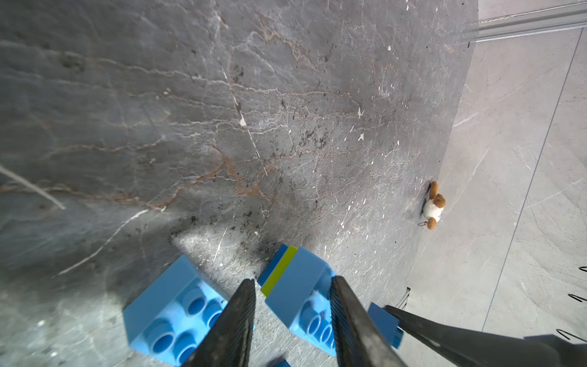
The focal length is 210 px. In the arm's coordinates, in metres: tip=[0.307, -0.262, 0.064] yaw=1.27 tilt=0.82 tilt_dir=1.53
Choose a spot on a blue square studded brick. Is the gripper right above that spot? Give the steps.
Blue square studded brick: at (170, 317)
Going straight down, the gripper lands at: (236, 246)
Offset right in the picture ≈ -0.043 m
Offset up in the picture ≈ -0.004 m
Picture right, in the arm's axes = (cos(yaw), sin(yaw)) = (cos(1.27), sin(1.27)) = (0.296, 0.955)
Picture up, in the arm's axes = (-sin(yaw), cos(yaw)) = (-0.955, 0.296)
Move = offset right × picture right + offset up × picture up = -0.043 × (0.296, 0.955) + (-0.004) × (-0.955, 0.296) = (-0.009, -0.042) m
New position = tip + move = (0.307, -0.262) + (-0.009, -0.042) = (0.298, -0.304) m
Length of the move = √((-0.009)² + (-0.042)²) = 0.043 m
Lined up (within 0.02 m)? 0.043 ≥ 0.02, so no
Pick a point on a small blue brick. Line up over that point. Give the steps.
Small blue brick: at (298, 298)
Going straight down, the gripper lands at: (236, 246)
Offset right in the picture ≈ 0.006 m
Offset up in the picture ≈ -0.009 m
Picture right, in the arm's axes = (cos(yaw), sin(yaw)) = (cos(1.27), sin(1.27)) = (0.296, 0.955)
Picture up, in the arm's axes = (-sin(yaw), cos(yaw)) = (-0.955, 0.296)
Move = offset right × picture right + offset up × picture up = 0.006 × (0.296, 0.955) + (-0.009) × (-0.955, 0.296) = (0.010, 0.003) m
New position = tip + move = (0.307, -0.262) + (0.010, 0.003) = (0.317, -0.259) m
Length of the move = √(0.010² + 0.003²) = 0.010 m
Lined up before moving (within 0.02 m)? 0.010 < 0.02, so yes
